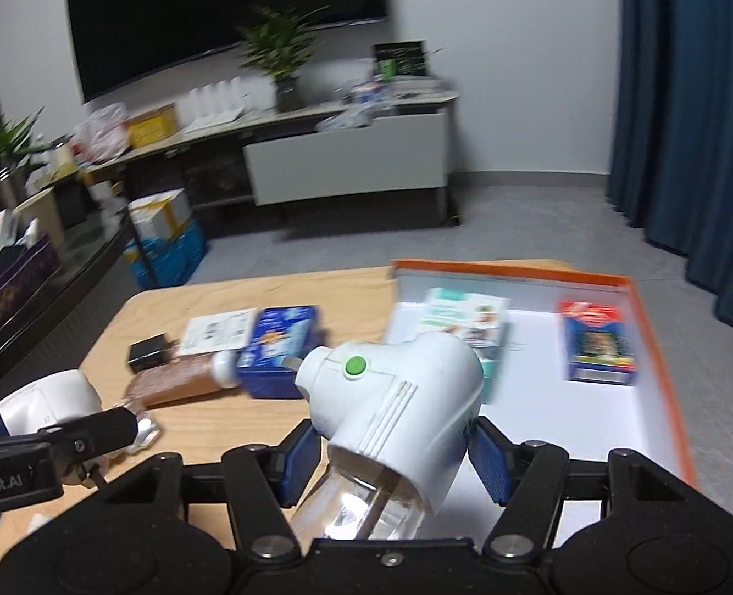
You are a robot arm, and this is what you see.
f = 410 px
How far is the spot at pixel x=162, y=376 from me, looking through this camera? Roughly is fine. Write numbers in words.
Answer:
thirty-four centimetres
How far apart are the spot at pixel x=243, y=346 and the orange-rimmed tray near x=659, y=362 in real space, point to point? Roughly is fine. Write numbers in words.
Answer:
thirty-five centimetres
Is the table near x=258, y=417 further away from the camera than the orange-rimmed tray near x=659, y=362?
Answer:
yes
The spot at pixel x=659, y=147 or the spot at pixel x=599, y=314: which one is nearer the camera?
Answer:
the spot at pixel x=599, y=314
